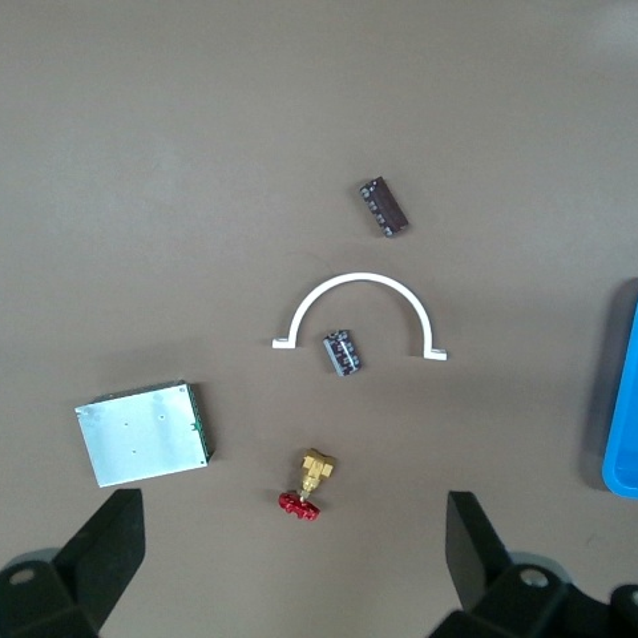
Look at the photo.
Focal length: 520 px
Q1. how far away is the white curved plastic hook from the camera in this shot
A1. ~58.0 cm

Q2. If the end effector should aim straight at the white curved plastic hook, what in-plane move is needed?
A2. 3.6 cm to the left, 0.6 cm up

